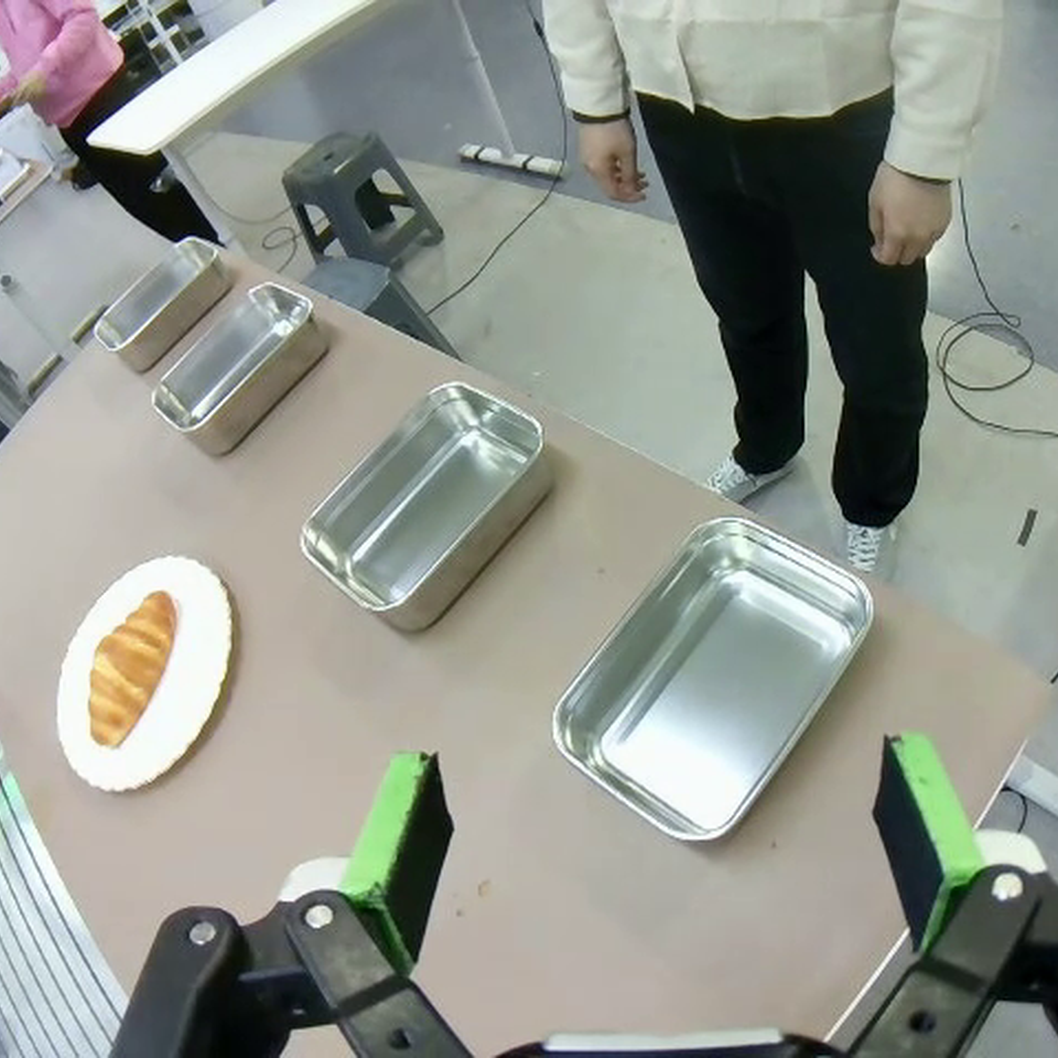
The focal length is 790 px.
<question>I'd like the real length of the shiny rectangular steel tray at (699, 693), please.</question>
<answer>191 millimetres.</answer>
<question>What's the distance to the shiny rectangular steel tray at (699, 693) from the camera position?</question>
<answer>505 millimetres.</answer>
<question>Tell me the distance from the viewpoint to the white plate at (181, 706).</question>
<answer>574 millimetres.</answer>
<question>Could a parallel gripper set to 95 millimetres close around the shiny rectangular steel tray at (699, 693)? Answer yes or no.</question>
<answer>No.</answer>
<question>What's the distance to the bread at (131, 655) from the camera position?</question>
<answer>585 millimetres.</answer>
